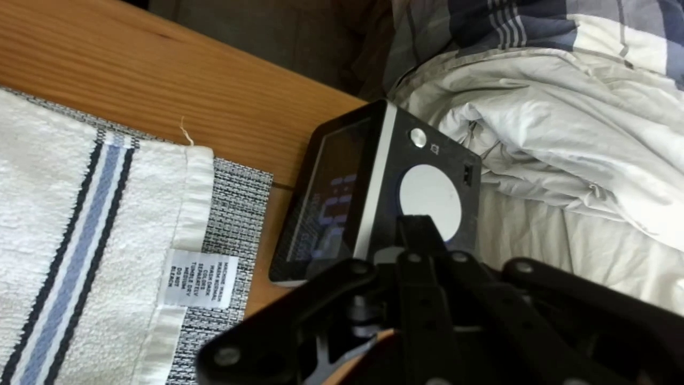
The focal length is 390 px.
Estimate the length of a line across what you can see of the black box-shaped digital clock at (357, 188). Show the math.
Real span ≈ 10.8 cm
Opposite edges: (290, 201), (480, 166)
Apparent span = √((480 - 290)² + (201 - 166)²) = 193 px
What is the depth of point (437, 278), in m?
0.125
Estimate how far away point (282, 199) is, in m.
0.227
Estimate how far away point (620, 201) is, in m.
0.410
